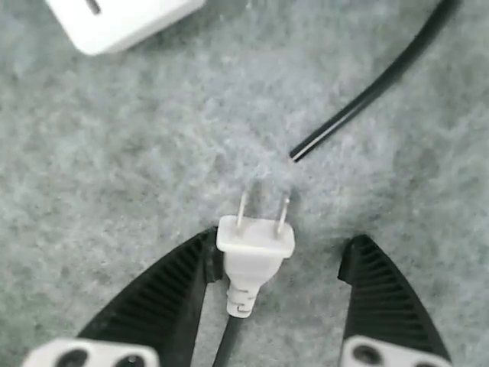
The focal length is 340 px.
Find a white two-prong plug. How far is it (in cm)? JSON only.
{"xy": [254, 239], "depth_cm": 10.8}
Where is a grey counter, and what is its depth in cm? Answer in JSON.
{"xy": [115, 153], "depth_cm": 10.3}
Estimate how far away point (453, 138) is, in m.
0.103
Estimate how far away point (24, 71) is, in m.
0.093
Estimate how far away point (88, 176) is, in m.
0.106
